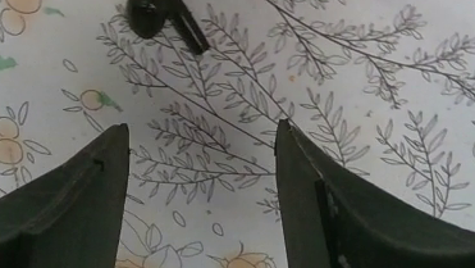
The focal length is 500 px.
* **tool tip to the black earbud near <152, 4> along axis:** 4 centimetres
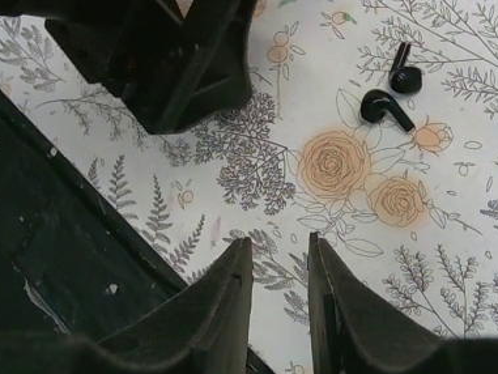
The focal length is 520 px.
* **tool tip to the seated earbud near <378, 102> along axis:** 13 centimetres
